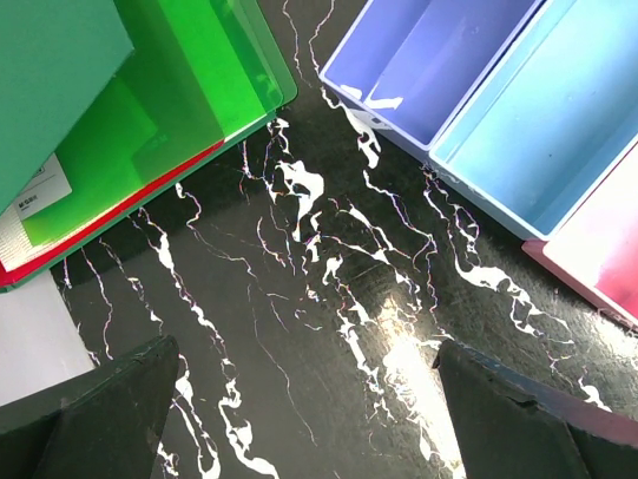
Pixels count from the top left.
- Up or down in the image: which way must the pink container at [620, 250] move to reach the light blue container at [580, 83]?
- up
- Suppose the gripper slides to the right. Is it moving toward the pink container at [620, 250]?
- yes
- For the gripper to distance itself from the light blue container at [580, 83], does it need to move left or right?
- left
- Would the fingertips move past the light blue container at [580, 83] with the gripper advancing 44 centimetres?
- yes
